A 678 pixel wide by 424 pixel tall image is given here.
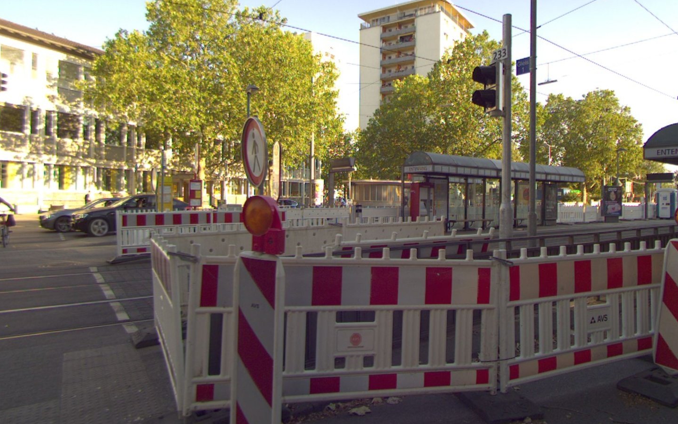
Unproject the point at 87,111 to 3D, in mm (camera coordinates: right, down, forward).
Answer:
(-19519, -7565, 36701)

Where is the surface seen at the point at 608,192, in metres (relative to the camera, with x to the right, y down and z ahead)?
(17.03, -1.16, 28.40)

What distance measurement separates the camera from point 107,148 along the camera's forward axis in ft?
126

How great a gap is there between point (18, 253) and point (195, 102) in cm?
2051

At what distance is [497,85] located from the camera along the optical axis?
5230 mm

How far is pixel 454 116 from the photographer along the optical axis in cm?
5044

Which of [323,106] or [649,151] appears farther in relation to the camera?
[323,106]

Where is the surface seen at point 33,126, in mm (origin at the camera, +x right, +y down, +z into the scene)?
(-21591, -5833, 33700)

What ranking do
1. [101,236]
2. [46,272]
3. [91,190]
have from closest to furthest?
[46,272] < [101,236] < [91,190]

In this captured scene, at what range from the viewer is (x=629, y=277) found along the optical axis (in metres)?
3.97

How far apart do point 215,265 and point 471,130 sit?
43.7 meters

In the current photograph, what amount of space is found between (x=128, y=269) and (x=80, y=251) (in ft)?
10.7

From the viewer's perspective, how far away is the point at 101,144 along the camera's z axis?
3785 cm

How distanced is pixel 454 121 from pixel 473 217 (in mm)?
26719

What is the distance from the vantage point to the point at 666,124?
415 inches

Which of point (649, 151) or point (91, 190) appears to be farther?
point (91, 190)

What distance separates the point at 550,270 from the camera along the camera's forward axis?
3564 mm

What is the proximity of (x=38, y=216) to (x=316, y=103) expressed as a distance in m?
21.2

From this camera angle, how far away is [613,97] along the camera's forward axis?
222ft

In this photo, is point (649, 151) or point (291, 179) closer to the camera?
point (649, 151)

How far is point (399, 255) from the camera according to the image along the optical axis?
4351mm

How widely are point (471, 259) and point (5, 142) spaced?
123ft

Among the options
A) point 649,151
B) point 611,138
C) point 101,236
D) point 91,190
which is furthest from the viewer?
point 611,138
